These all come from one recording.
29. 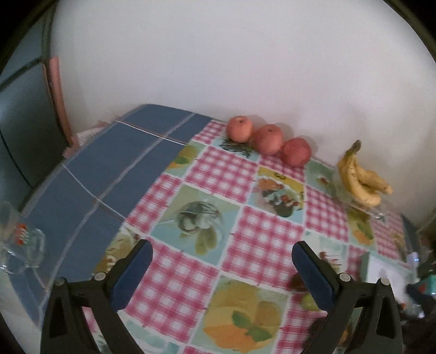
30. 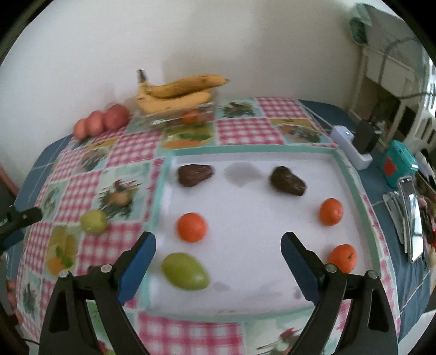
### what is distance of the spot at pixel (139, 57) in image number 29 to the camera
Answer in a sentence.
That's 388 mm.

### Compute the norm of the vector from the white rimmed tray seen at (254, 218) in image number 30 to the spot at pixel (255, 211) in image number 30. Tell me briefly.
Best guess: 10 mm.

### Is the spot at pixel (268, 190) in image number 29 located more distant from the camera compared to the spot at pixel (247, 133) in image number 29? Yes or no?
No

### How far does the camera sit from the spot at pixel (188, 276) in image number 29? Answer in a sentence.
It's 210 mm away.

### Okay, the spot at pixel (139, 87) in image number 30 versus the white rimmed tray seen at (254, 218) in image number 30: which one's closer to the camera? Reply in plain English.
Looks like the white rimmed tray seen at (254, 218) in image number 30.

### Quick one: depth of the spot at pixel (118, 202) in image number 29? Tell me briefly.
260 mm, roughly.

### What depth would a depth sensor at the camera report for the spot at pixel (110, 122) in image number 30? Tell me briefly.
Looks like 366 mm.

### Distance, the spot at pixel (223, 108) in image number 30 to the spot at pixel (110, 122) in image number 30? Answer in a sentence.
It comes to 312 mm.

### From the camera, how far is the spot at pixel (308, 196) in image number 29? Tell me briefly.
334 mm from the camera.

